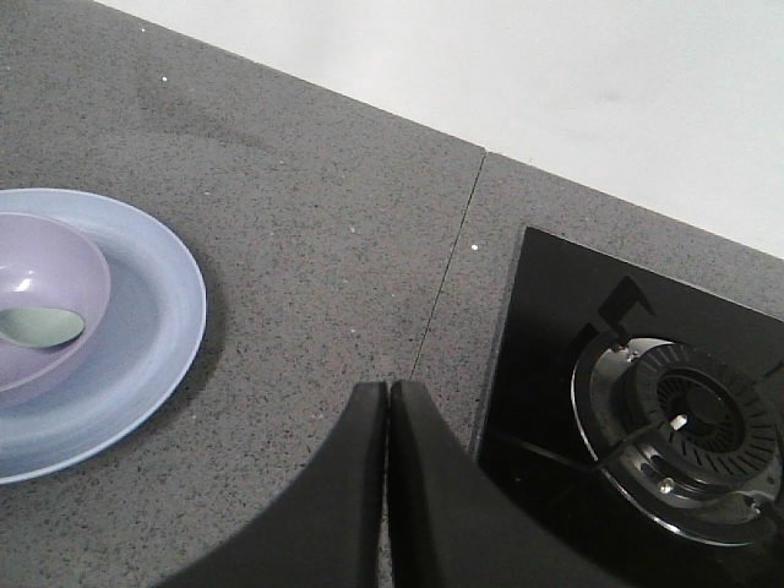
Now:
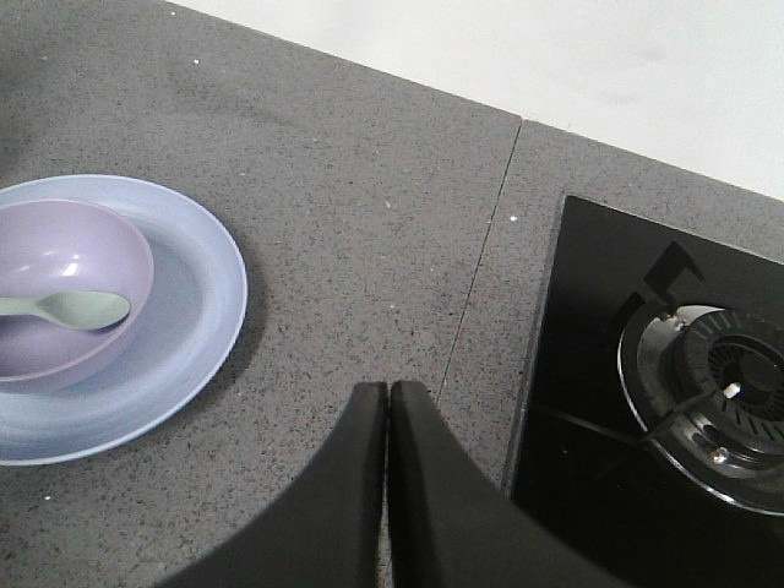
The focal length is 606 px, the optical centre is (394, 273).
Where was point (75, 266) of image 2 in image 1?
[28, 281]
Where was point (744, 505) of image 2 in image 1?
[688, 535]
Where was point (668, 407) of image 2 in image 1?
[618, 437]
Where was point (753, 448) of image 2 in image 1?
[698, 479]
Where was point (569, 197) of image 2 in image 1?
[528, 229]
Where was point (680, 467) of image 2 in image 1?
[628, 497]
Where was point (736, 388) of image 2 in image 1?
[683, 420]
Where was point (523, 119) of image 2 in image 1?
[487, 151]
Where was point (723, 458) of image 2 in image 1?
[669, 488]
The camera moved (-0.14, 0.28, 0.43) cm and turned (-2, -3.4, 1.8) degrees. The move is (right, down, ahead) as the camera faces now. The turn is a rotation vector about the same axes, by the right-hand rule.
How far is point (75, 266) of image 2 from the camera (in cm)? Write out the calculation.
Match in image 1: (28, 281)
Lens distortion: small
Corrected for the turn = (28, 281) rotated by (2, 3.4, -1.8) degrees = (76, 270)
Parallax in y = 270 - 266 = 4 px, too small to triangulate
Depth ≈ 41.1 cm
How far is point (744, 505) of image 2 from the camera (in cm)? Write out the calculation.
Match in image 1: (688, 535)
Lens distortion: small
Corrected for the turn = (688, 535) rotated by (2, 3.4, -1.8) degrees = (737, 508)
Parallax in x = 737 - 744 = -7 px, too small to triangulate
Depth ≈ 37.9 cm
